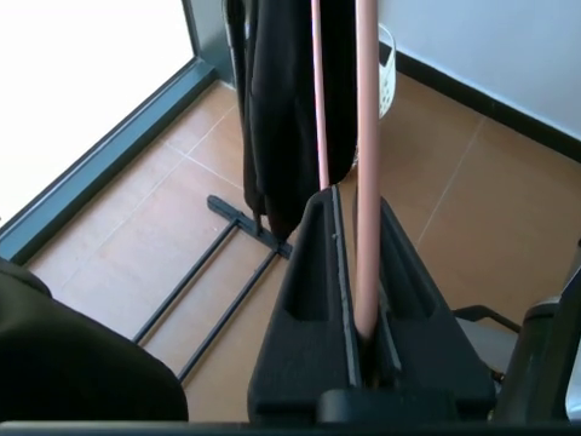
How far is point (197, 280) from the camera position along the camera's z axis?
3.914ft

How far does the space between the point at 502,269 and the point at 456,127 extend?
0.557 meters

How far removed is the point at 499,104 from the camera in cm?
143.3

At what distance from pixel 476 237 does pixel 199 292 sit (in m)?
0.910

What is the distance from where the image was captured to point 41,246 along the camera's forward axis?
1.211m

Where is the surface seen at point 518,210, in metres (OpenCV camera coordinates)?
(0.807, -0.028, 1.340)

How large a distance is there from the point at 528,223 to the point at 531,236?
50mm

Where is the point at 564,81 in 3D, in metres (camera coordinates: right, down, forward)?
(0.912, -0.454, 1.244)

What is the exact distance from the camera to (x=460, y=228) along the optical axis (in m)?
1.296

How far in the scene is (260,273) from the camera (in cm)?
120.6

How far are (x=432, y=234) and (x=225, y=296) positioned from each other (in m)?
0.692

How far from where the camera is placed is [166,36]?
1.403m

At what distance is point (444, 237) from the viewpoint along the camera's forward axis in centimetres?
127.8

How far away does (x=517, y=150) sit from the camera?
4.726ft

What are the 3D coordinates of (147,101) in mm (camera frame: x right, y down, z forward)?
(-496, -407, 1406)

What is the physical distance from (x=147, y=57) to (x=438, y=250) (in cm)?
119.4

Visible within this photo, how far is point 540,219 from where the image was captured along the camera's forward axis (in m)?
1.331

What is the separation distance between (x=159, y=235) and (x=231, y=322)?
35.5 centimetres
